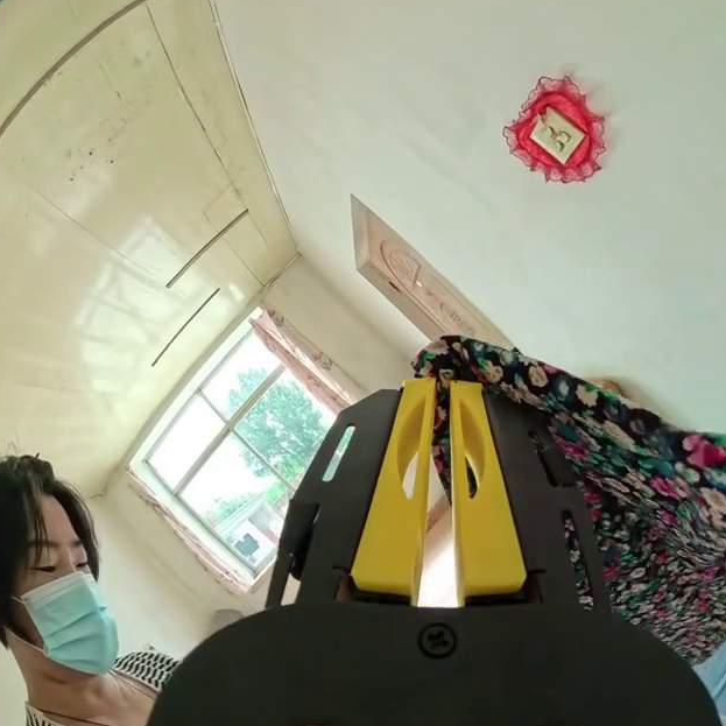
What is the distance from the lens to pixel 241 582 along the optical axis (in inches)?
122.22

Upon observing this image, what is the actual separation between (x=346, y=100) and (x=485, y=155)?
22.60 inches

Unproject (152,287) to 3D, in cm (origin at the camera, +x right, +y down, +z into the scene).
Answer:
(-159.8, -57.5, 223.4)

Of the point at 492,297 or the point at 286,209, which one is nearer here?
the point at 492,297

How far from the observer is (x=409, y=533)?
66mm

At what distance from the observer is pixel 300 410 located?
11.783 feet

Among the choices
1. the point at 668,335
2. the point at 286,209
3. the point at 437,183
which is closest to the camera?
the point at 668,335

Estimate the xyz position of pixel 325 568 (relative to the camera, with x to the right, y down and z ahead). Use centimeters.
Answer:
(-1.0, 4.2, 6.1)

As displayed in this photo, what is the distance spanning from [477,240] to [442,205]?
0.170 meters

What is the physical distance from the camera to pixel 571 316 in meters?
0.902

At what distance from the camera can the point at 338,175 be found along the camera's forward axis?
4.816 feet

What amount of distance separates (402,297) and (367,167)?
1.275 metres

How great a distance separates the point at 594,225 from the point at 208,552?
4.169 m

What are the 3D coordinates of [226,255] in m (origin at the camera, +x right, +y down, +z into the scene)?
(-1.191, -0.912, 2.698)

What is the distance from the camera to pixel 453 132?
726 mm

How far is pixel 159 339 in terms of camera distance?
2.756 meters

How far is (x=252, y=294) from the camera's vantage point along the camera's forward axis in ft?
11.588

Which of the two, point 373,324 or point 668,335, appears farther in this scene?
point 373,324

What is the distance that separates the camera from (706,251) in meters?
0.372

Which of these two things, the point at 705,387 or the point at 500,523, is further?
the point at 705,387

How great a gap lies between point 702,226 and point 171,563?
4746mm

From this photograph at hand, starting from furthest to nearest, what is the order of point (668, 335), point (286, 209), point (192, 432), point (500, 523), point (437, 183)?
point (192, 432)
point (286, 209)
point (437, 183)
point (668, 335)
point (500, 523)

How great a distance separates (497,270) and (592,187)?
556 mm
